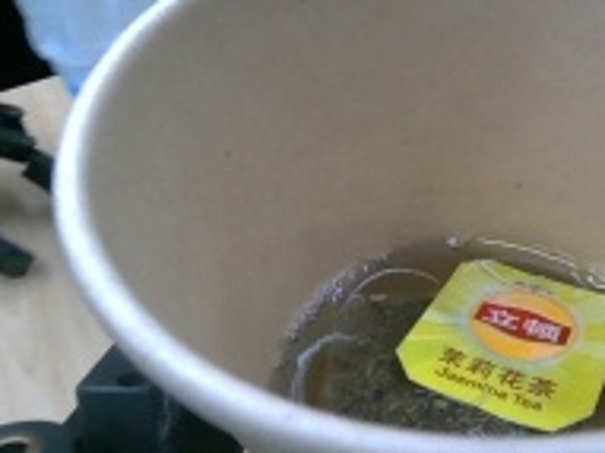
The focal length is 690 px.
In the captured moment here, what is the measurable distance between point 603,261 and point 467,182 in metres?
0.029

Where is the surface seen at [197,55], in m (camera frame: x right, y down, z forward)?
(-0.012, -0.020, 0.085)

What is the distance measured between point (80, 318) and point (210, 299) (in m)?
0.331

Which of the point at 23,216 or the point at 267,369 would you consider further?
the point at 23,216

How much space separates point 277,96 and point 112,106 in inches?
1.06

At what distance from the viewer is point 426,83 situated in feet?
0.352

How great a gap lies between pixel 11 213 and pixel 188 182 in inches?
17.02

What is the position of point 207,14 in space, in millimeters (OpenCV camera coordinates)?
(-11, -25, 85)

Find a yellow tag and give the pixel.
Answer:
(514, 340)

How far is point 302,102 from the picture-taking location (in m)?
0.099

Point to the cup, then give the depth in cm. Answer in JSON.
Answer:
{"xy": [530, 188], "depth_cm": 12.2}

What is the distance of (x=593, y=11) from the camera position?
89mm

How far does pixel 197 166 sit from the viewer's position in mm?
89

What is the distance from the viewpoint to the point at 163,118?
3.24 inches

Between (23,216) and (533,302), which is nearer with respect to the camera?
(533,302)

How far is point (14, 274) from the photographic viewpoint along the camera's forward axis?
426mm

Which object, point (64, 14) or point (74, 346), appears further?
point (74, 346)

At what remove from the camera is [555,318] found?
0.376 feet

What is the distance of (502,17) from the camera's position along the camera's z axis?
9.5cm
